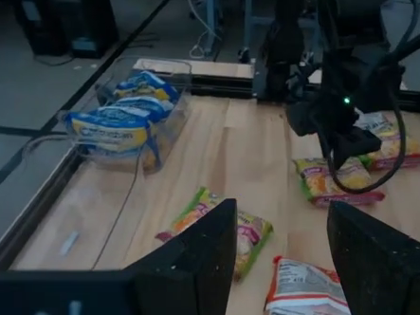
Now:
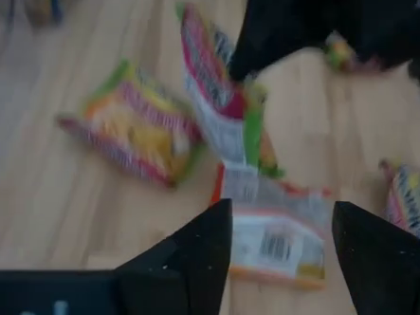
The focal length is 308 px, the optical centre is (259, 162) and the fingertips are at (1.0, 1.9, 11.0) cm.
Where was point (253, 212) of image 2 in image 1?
[302, 295]
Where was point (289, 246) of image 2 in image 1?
out of view
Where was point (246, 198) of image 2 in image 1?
[296, 284]
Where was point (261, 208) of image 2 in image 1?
[308, 292]
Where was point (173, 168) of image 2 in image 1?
[239, 265]
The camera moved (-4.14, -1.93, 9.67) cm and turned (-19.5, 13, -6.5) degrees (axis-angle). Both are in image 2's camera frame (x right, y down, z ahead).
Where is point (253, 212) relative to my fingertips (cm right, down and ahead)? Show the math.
In image 1: (302, 295)
Lens distortion: small
Without the rotation = (302, 295) rotated by (19.5, -13, 6.5) degrees = (222, 182)
Disparity in x = 222 - 253 = -31 px
Pixels from centre = 222 - 259 = -37 px
Depth = (focal length * move right - pixels from centre * move ahead) / disparity = (308 * (-4.14) - (-37) * 9.67) / (-31) = (-1275.12 - (-357.79)) / (-31) = -917.33 / (-31) = 29.6 cm
Right of the camera = (x - centre x) * depth / focal length = (253 - 259) * 29.6 / 308 = -0.6 cm
Down from the camera = (y - centre y) * depth / focal length = (212 - 162) * 29.6 / 308 = 4.8 cm
From the fingertips = (right, down, depth) - fingertips = (-0.6, 4.8, 29.6) - (1.0, 1.9, 11.0) = (-1.6, 2.9, 18.6) cm
Is that point where the fingertips would close? no
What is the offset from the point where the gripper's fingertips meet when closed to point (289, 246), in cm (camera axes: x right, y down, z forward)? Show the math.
In image 1: out of view, so can't triangulate
Depth ≈ 29.8 cm
Right of the camera = (x - centre x) * depth / focal length = (289 - 259) * 29.8 / 308 = 2.9 cm
Down from the camera = (y - centre y) * depth / focal length = (246 - 162) * 29.8 / 308 = 8.1 cm
From the fingertips = (right, down, depth) - fingertips = (2.9, 8.1, 29.8) - (1.0, 1.9, 11.0) = (1.9, 6.2, 18.8) cm
Is that point where the fingertips would close? no
